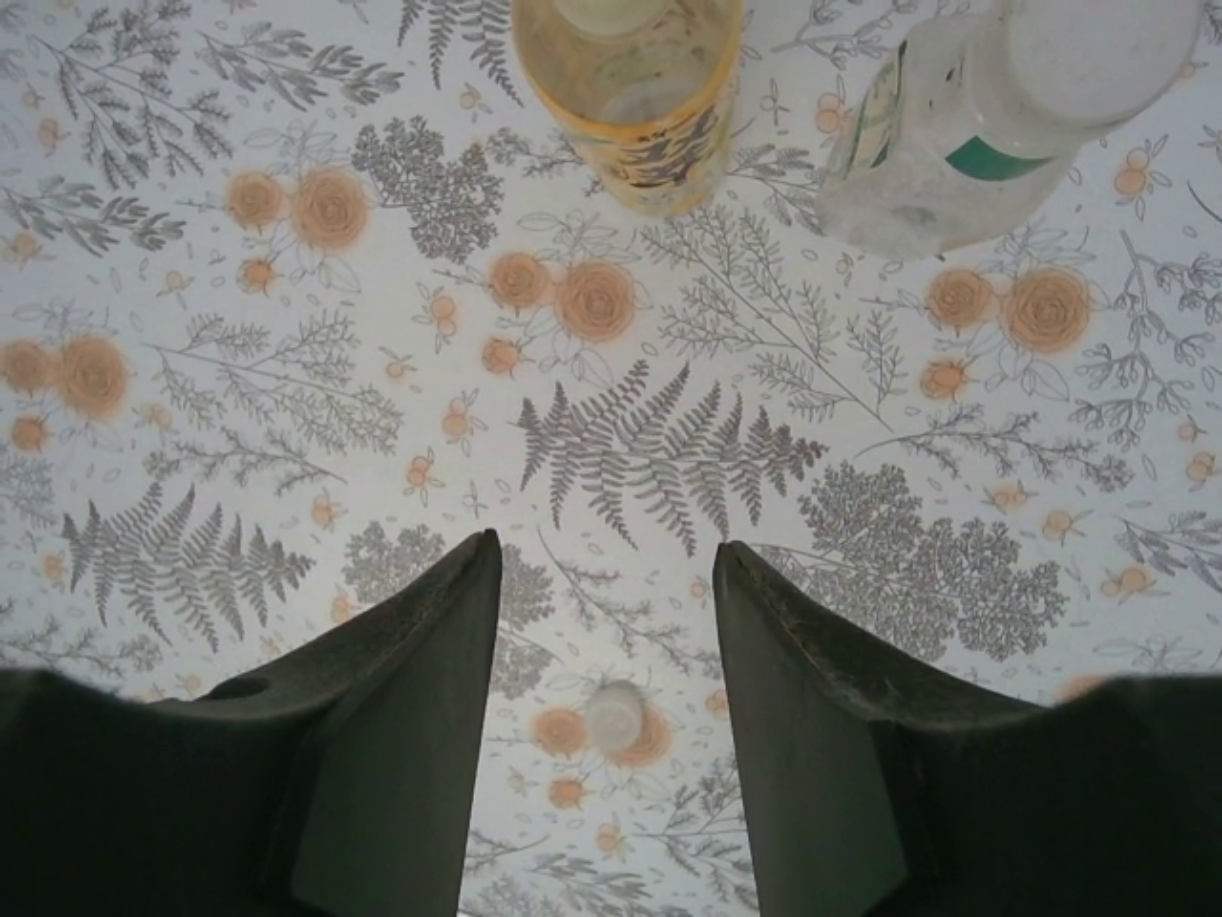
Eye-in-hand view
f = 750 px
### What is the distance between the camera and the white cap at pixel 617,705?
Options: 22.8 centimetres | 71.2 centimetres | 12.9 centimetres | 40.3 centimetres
40.3 centimetres

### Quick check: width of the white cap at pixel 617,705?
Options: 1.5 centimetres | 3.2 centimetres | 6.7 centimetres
3.2 centimetres

